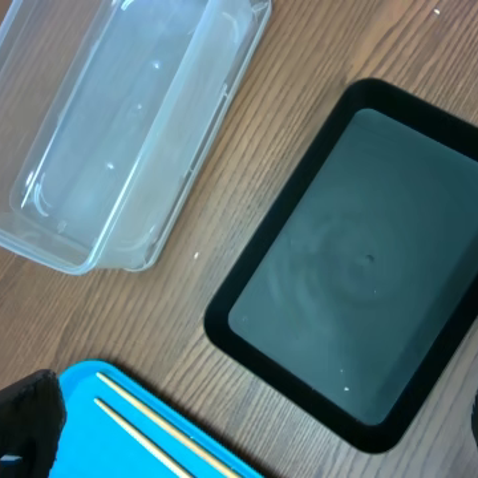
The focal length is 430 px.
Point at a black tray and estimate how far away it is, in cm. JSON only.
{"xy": [395, 231], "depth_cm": 38.6}
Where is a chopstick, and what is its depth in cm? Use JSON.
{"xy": [203, 456], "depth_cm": 38.7}
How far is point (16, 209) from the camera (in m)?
0.458
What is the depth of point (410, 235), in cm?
38.2
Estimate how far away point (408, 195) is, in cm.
38.7
